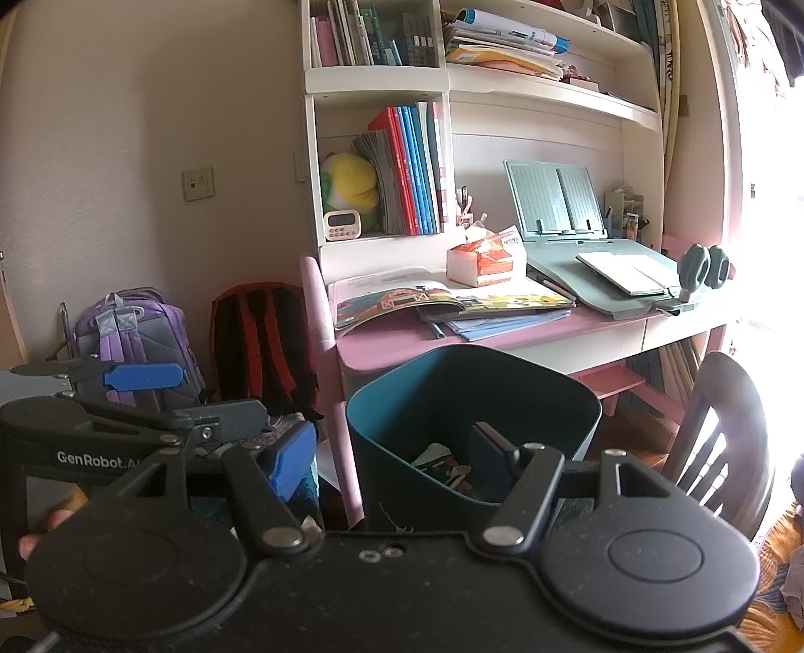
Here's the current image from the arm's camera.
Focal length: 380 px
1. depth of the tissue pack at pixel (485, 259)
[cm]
roughly 62.8 cm
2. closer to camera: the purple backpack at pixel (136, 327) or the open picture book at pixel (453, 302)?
the open picture book
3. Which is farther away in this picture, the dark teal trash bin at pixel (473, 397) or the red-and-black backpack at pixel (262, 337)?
the red-and-black backpack
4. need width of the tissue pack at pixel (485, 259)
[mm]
roughly 83 mm
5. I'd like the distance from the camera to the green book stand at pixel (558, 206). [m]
roughly 0.906 m
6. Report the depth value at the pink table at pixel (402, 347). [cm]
roughly 49.7 cm
